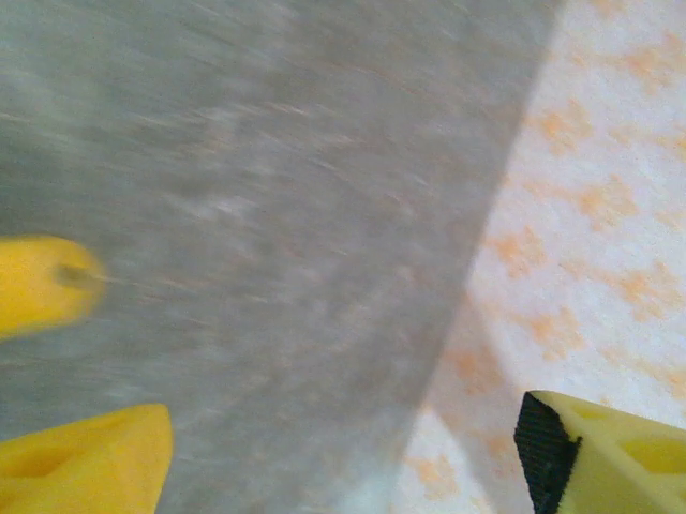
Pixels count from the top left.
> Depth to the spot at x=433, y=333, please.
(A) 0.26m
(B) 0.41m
(B) 0.41m
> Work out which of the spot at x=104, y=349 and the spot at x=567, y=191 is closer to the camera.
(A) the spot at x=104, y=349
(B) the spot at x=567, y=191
(A) the spot at x=104, y=349
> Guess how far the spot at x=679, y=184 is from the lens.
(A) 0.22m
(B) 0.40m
(B) 0.40m
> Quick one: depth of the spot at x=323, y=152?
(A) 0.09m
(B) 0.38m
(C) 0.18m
(C) 0.18m
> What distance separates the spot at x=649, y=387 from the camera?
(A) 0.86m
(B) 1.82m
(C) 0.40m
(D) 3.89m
(C) 0.40m
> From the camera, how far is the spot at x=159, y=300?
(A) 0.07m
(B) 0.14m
(B) 0.14m
